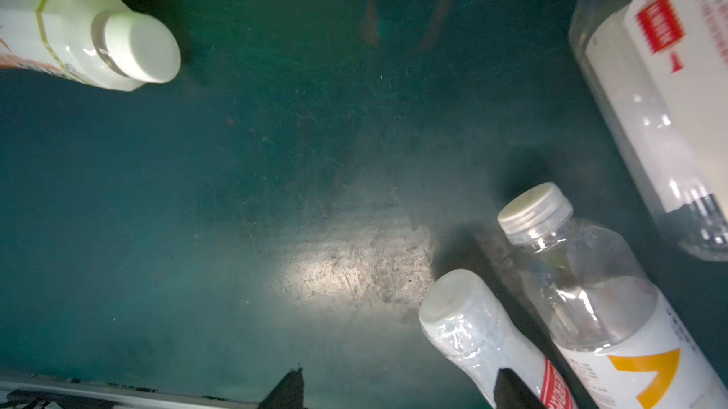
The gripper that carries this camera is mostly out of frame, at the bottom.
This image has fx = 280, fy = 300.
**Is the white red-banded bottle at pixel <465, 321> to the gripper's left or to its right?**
Pretty sure it's right.

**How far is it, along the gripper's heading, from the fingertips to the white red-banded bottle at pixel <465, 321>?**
The white red-banded bottle at pixel <465, 321> is 6.8 cm ahead.

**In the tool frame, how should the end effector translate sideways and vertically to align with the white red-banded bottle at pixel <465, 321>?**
To line the gripper up with the white red-banded bottle at pixel <465, 321> in its own frame, it should move 4.6 cm to the right and 4.1 cm down.

